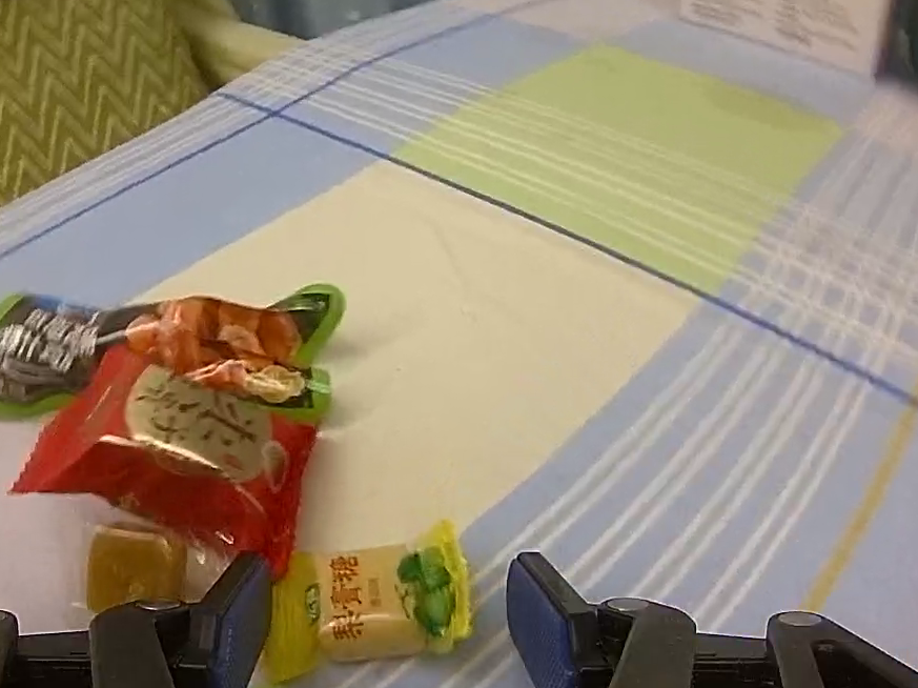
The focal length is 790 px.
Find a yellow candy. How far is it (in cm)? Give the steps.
Position in the image: (374, 602)
Edges: (353, 551), (374, 661)
Span in the image = sqrt((374 - 353)^2 + (661 - 551)^2) = 112 px
True span: about 2.4 cm
Depth = focal length * true span / span in the image = 790 * 2.4 / 112 = 16.9 cm
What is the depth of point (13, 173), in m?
0.880
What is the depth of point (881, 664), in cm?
7.3
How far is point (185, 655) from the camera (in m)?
0.093
